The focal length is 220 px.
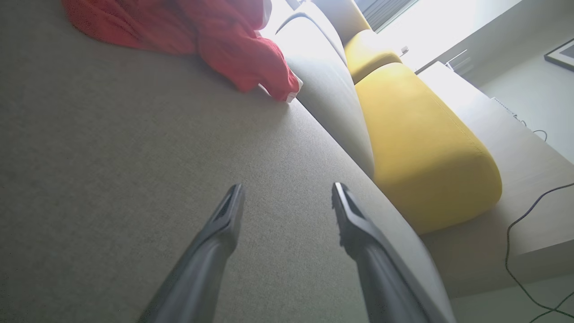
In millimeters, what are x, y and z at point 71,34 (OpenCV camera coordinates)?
(-177, -100, 171)

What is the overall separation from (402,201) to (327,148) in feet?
1.644

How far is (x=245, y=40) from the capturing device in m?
0.245

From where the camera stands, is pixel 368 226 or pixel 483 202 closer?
pixel 368 226

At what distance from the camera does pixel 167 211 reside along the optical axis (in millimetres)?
163

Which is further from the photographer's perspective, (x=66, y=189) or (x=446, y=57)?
(x=446, y=57)

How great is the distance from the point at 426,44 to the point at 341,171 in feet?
6.238

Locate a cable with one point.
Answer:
(508, 241)

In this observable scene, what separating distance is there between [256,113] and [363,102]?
3.504ft

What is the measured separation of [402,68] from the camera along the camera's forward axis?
126.7 centimetres

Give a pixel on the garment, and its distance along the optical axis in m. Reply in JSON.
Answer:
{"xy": [215, 40], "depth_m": 0.234}

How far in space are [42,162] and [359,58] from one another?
1858mm

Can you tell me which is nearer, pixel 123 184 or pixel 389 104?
pixel 123 184

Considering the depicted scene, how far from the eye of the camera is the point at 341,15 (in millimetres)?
2164

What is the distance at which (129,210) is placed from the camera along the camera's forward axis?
146mm

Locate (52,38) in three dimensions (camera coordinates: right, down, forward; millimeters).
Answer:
(-183, -91, 160)

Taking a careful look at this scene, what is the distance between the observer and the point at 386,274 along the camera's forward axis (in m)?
0.062

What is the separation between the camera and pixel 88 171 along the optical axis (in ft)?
0.457

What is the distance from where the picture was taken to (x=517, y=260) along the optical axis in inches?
25.12
